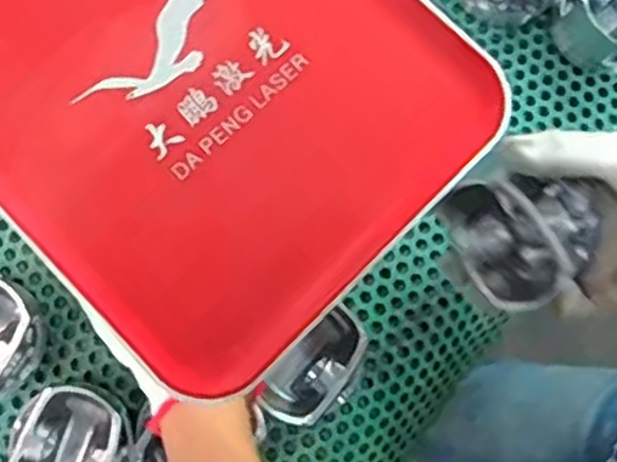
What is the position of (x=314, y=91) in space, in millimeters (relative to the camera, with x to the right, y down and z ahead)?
(1, -31, 176)

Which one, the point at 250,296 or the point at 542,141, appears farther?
the point at 542,141

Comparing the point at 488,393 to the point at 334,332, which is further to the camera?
the point at 488,393

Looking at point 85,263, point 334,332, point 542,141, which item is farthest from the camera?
point 334,332

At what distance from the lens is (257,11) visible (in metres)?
0.177

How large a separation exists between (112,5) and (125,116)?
0.027 meters

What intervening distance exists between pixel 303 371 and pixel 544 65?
282 millimetres

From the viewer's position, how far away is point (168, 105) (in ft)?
0.560

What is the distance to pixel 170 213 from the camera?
167 millimetres

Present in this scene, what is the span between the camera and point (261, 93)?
0.572 ft

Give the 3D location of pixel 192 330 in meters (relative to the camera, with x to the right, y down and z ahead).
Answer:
(-0.024, 0.020, 0.163)

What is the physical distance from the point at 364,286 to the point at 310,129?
0.372 m

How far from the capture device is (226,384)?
16.2cm

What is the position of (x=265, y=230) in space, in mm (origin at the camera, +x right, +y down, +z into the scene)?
(-10, 0, 172)

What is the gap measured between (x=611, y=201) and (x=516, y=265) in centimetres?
6.5

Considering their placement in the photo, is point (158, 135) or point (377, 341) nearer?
point (158, 135)

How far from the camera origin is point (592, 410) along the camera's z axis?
608 millimetres

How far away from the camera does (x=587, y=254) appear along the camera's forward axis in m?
0.442

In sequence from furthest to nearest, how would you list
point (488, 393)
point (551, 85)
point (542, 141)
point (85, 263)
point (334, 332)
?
point (488, 393), point (551, 85), point (334, 332), point (542, 141), point (85, 263)

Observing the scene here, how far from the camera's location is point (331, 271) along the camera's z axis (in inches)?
6.83

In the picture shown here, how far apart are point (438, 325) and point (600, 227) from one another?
0.474 ft

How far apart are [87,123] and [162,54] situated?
0.023 meters

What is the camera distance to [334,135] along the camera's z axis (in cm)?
17.6
